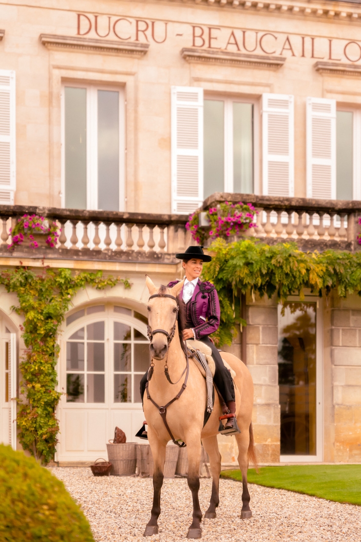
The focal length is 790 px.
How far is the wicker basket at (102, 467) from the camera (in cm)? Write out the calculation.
Edge pixels: (90, 466), (111, 466)
Real size ≈ 29.2 cm
Size in the image = 111 - 90 = 21 px
Distance = focal length × real size / size in the image = 790 × 29.2 / 21 = 1098.5 cm
